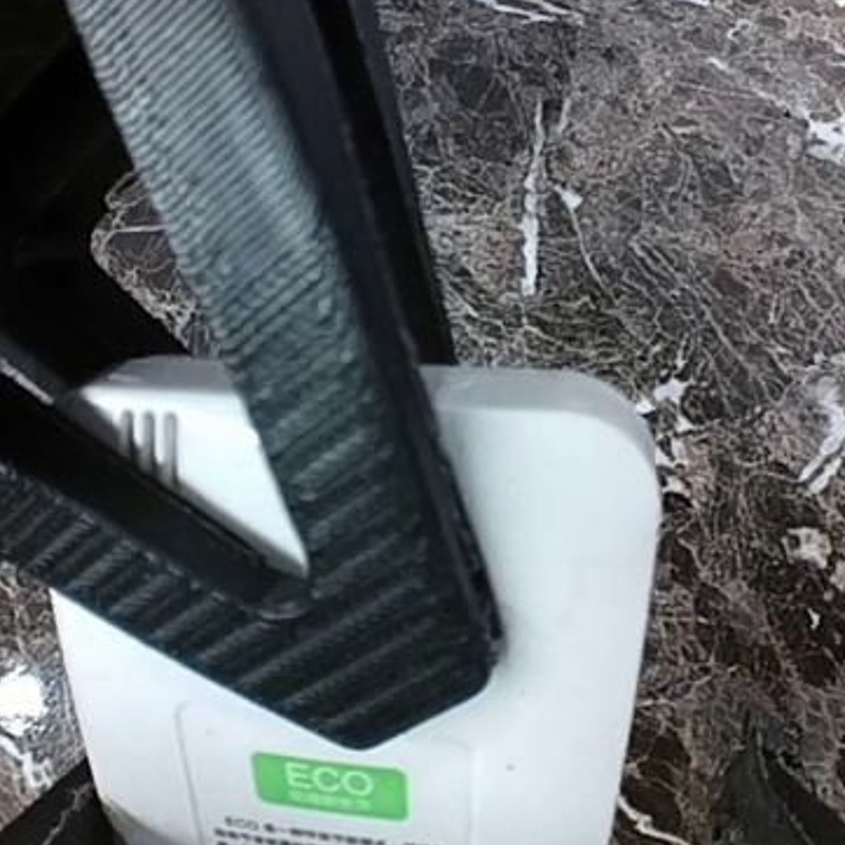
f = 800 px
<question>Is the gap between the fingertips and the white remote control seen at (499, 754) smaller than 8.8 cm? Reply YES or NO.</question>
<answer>YES.</answer>
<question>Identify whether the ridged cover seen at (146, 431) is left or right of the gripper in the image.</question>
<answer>Left.</answer>
